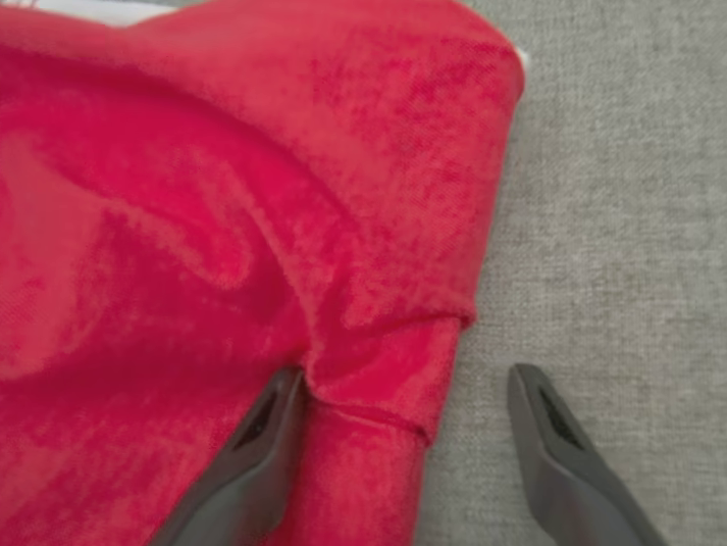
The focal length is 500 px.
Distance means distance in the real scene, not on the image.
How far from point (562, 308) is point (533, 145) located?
0.035 m

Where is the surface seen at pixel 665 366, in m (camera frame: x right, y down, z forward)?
(0.049, 0.015, 0.078)

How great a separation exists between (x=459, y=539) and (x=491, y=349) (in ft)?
0.105

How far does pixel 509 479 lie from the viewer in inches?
3.17

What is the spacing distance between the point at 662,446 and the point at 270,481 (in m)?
0.061

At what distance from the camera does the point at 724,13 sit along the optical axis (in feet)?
0.326

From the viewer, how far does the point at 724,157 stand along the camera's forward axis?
3.45 inches

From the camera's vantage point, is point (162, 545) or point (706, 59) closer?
point (162, 545)

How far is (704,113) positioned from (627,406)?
5.9 cm

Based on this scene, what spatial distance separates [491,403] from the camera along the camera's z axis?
85mm

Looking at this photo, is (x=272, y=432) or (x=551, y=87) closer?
(x=272, y=432)

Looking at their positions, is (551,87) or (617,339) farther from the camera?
(551,87)

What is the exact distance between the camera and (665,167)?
9.0 cm

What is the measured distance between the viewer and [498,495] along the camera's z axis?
0.262 feet

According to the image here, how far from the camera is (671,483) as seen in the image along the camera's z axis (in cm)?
7.2

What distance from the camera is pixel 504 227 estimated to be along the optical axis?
96 millimetres

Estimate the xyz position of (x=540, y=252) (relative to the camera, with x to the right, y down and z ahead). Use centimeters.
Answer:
(3.3, -0.4, 9.2)

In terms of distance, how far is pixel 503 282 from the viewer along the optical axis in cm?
9.2

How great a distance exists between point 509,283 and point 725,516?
4.9 centimetres

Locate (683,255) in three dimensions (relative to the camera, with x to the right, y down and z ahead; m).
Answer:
(0.055, -0.003, 0.083)

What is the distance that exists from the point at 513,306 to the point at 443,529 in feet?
0.131
